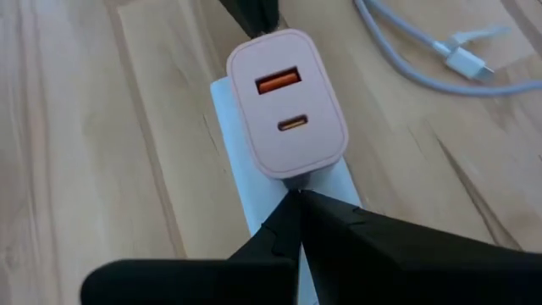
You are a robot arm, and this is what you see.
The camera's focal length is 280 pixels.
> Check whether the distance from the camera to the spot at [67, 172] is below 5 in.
No
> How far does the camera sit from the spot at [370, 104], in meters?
0.16 m
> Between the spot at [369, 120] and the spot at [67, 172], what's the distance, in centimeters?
19 cm
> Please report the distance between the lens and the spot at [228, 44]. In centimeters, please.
19 cm
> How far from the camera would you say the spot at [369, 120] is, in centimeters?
16 cm
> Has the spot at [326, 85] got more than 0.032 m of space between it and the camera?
Yes
